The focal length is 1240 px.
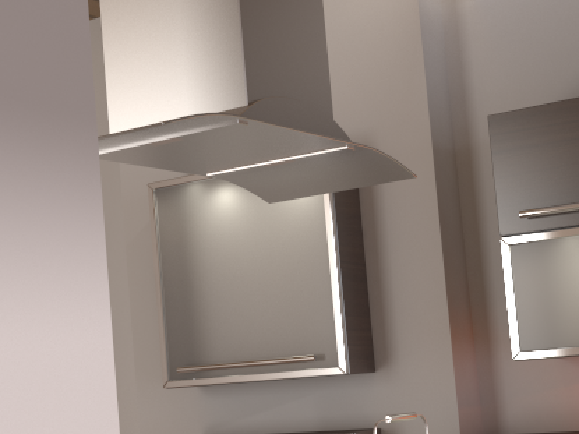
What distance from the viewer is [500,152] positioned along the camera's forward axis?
3045mm

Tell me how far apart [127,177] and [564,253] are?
4.80ft

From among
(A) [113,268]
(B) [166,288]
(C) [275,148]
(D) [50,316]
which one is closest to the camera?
(D) [50,316]

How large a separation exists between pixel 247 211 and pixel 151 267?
0.50 m

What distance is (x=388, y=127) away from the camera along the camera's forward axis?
339 cm

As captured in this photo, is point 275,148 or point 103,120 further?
point 103,120

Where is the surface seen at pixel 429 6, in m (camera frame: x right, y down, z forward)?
(0.37, -0.57, 3.43)

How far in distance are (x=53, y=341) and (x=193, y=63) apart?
677mm

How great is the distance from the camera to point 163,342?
11.6ft

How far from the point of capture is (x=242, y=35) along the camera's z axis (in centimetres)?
175

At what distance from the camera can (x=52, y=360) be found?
47.4 inches

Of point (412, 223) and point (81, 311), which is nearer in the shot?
point (81, 311)

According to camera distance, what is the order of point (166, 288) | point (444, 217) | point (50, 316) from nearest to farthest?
point (50, 316), point (444, 217), point (166, 288)

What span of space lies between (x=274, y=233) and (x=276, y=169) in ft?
4.18

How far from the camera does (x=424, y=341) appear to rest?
10.8 ft

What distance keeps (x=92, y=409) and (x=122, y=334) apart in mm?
2786

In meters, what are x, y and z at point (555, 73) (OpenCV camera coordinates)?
(0.69, -0.37, 3.32)

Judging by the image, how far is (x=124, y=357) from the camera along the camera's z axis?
3.99 metres

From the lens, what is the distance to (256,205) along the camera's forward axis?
3.40 metres

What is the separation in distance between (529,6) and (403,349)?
0.97 meters

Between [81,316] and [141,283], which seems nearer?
[81,316]

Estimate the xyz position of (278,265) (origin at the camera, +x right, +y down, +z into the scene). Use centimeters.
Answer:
(-3, 13, 335)

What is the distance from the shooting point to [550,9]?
334cm
